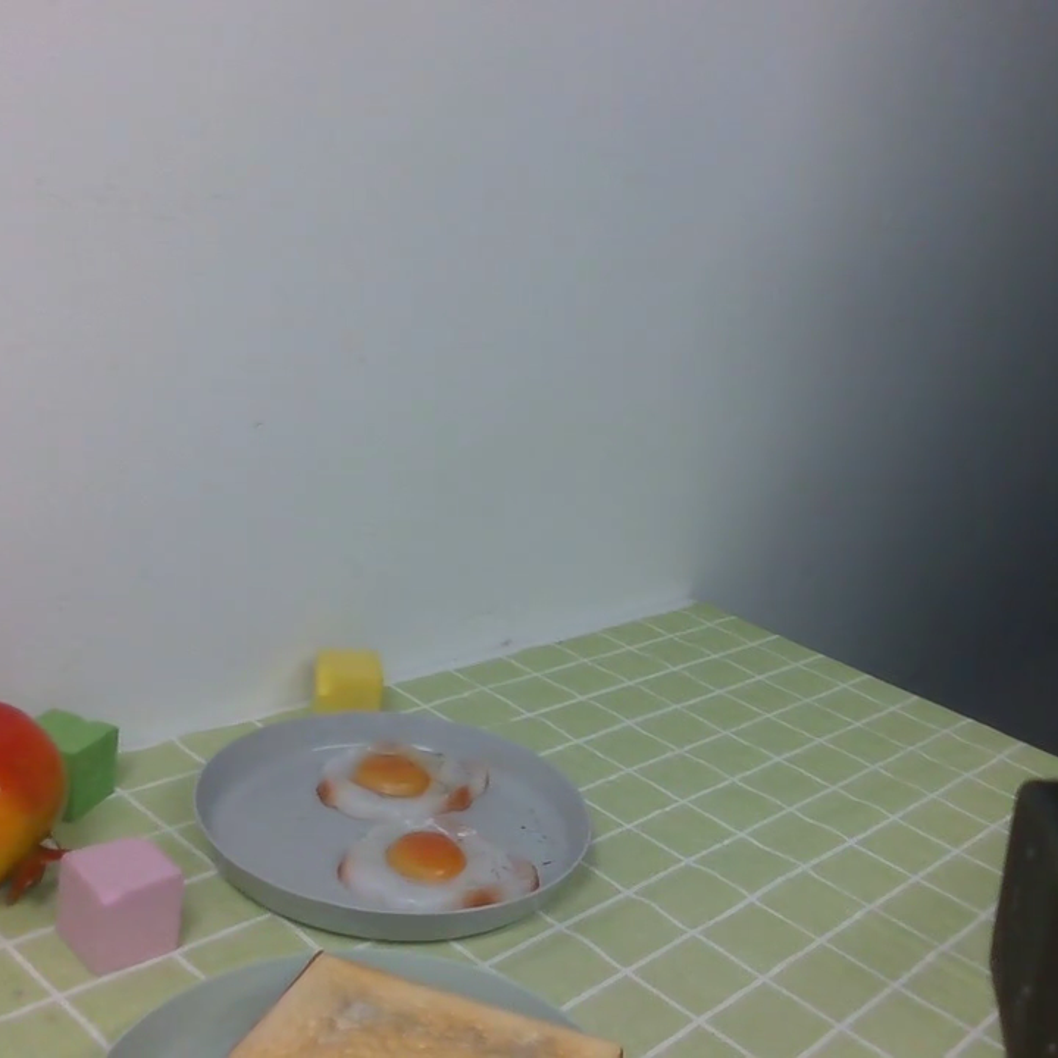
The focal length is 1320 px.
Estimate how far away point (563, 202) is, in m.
0.807
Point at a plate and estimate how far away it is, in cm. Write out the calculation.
Pixel: (278, 832)
Edges: (202, 827), (589, 827)
Span in pixels = 589 − 202 = 387 px
Actual span ≈ 19.2 cm
Distance = focal length × actual span ÷ span in pixels = 1320 × 19.2 ÷ 387 = 65.5 cm
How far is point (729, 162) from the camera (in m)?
0.911
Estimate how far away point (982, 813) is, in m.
0.847
